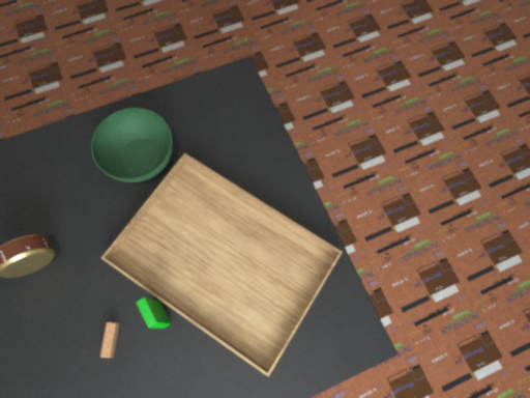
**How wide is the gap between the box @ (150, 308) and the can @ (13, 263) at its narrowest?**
18 centimeters

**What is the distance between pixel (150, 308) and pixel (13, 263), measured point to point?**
23 centimeters

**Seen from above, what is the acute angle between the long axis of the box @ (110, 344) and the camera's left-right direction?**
86°

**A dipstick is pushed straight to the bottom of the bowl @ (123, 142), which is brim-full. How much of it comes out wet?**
5 centimeters

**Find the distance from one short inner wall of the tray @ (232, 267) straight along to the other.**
33 centimeters

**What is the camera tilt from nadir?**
19°

